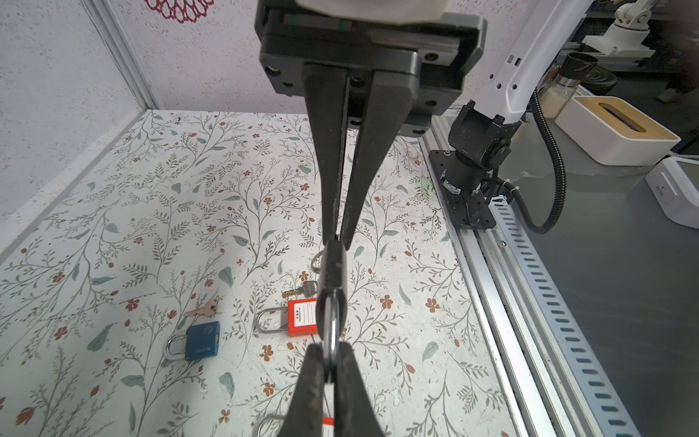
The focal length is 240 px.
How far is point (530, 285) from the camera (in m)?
0.36
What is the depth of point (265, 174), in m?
0.50
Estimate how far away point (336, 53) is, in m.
0.10
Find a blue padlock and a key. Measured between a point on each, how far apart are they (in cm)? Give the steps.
Blue padlock: pixel (202, 334), depth ≈ 30.0 cm
Key: pixel (309, 287), depth ≈ 35.2 cm
Offset across the image ≈ 13.2 cm
Depth offset = 35.2 - 30.0 = 5.2 cm
Total distance = √(offset across the image² + depth offset²) = √(13.2² + 5.2²) = 14.2 cm
